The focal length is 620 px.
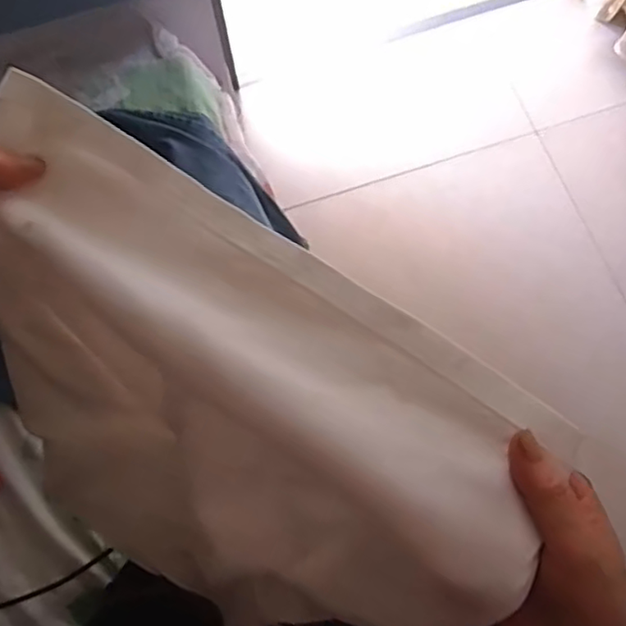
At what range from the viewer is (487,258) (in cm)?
117.7

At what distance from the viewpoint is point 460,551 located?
29.3cm

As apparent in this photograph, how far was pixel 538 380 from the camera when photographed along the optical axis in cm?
114.2

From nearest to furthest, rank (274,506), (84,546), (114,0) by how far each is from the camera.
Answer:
(274,506) → (84,546) → (114,0)

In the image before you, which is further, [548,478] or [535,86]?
[535,86]

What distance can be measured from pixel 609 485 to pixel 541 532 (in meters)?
0.875

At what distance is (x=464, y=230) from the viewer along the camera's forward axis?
1.189 m

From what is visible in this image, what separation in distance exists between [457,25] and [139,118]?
100.9 cm

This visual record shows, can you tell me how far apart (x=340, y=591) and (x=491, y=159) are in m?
1.089

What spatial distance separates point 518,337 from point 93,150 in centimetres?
97.8

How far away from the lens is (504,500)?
11.57 inches

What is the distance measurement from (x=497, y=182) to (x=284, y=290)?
3.401ft

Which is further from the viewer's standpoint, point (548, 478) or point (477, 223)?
point (477, 223)

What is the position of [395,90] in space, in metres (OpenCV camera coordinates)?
(0.186, -0.500, 1.391)

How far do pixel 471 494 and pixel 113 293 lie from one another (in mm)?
206

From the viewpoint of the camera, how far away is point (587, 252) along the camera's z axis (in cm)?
116.9

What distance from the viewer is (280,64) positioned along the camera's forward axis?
1.388 meters

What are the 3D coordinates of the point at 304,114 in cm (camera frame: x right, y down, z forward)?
(-1.7, -42.4, 132.0)

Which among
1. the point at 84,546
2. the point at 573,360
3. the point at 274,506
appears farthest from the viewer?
the point at 573,360

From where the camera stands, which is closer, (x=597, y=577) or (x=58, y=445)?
(x=597, y=577)

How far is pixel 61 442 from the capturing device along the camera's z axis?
19.29 inches

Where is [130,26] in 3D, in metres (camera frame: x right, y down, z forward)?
(-0.248, -0.391, 0.841)

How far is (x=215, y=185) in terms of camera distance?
2.448 ft
